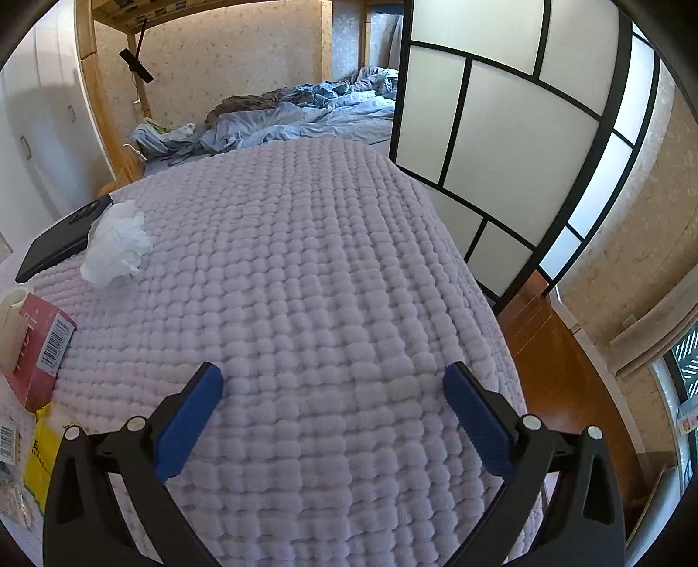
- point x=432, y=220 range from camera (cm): 18.5
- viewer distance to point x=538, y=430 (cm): 6.0
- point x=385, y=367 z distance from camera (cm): 11.9
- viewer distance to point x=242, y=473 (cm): 8.9
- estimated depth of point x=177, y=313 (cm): 13.5
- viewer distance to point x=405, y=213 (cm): 18.6
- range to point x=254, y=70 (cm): 178.9
